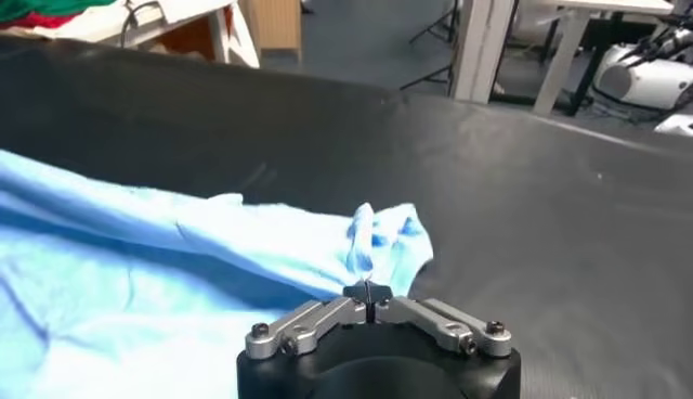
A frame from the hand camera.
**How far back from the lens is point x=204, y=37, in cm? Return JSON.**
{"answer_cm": 123}

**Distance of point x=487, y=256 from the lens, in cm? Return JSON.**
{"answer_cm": 32}

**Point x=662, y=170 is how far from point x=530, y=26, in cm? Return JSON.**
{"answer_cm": 323}

